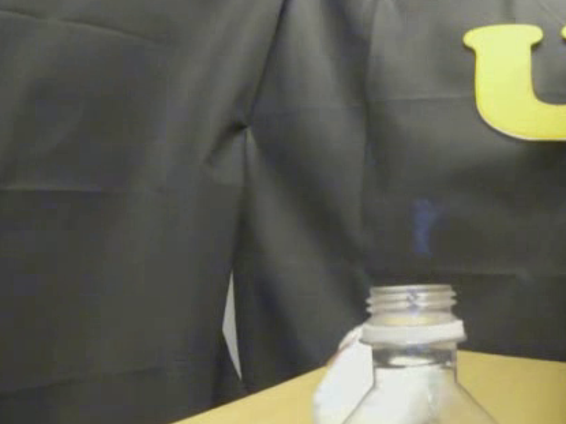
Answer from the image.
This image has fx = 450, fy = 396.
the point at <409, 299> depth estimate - 11.2 centimeters.
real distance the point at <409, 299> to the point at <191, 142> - 97.2 centimeters.
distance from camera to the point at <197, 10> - 104.6 centimeters.
